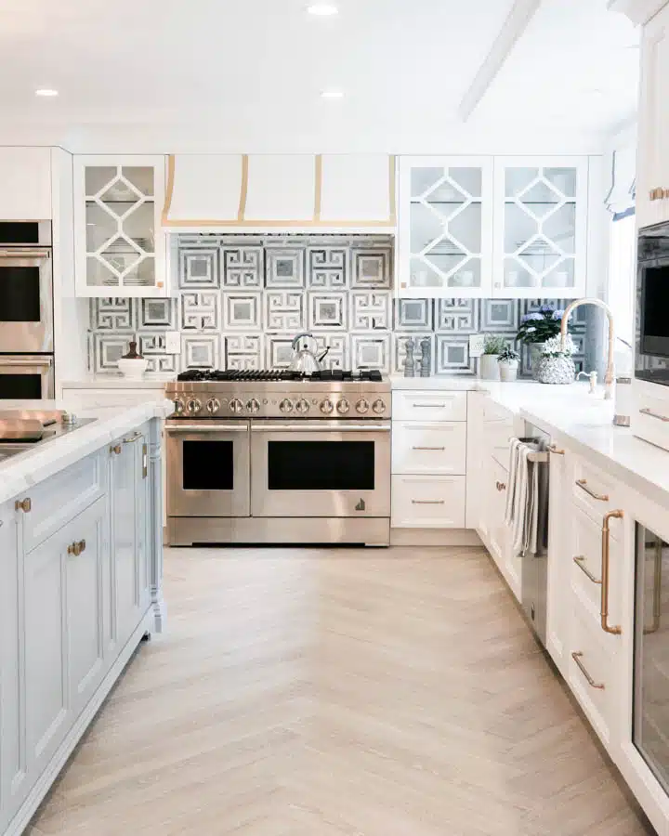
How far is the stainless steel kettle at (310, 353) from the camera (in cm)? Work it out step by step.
Edge pixels: (309, 332), (309, 374)
Actual size ≈ 24.3 cm
Size in pixels = 374 - 332 = 42 px
Focal length ≈ 970 px
Distance = focal length * actual size / size in pixels = 970 * 24.3 / 42 = 561.2 cm
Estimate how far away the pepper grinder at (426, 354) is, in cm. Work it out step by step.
Edge pixels: (425, 337), (425, 377)
Actual size ≈ 23.8 cm
Size in pixels = 377 - 337 = 40 px
Distance = focal length * actual size / size in pixels = 970 * 23.8 / 40 = 577.1 cm
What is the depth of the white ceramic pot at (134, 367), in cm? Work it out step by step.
Edge pixels: (118, 367), (147, 367)
Actual size ≈ 16.9 cm
Size in pixels = 147 - 118 = 29 px
Distance = focal length * actual size / size in pixels = 970 * 16.9 / 29 = 565.3 cm
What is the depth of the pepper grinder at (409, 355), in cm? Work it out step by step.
Edge pixels: (409, 338), (409, 377)
Actual size ≈ 22.9 cm
Size in pixels = 377 - 338 = 39 px
Distance = focal length * actual size / size in pixels = 970 * 22.9 / 39 = 569.6 cm
